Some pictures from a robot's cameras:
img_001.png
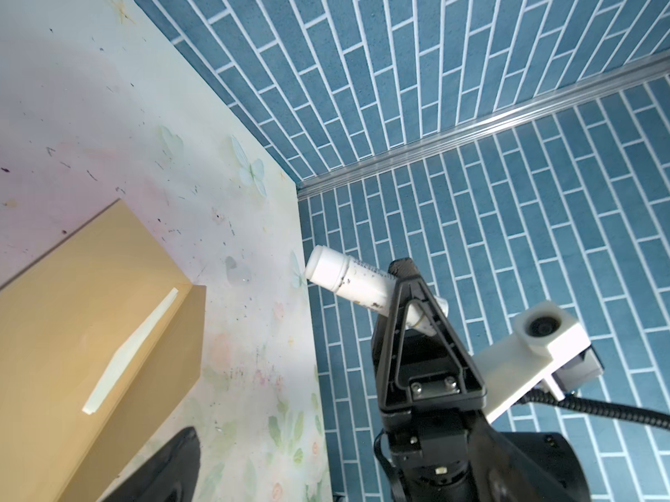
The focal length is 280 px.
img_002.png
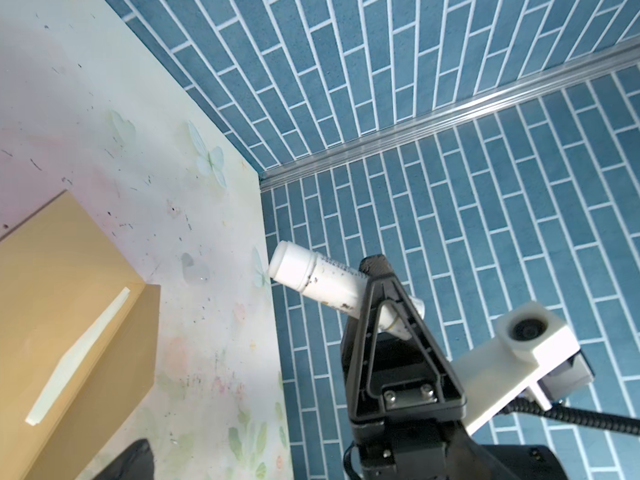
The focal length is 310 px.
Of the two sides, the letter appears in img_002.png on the left.
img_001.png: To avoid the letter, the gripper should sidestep right.
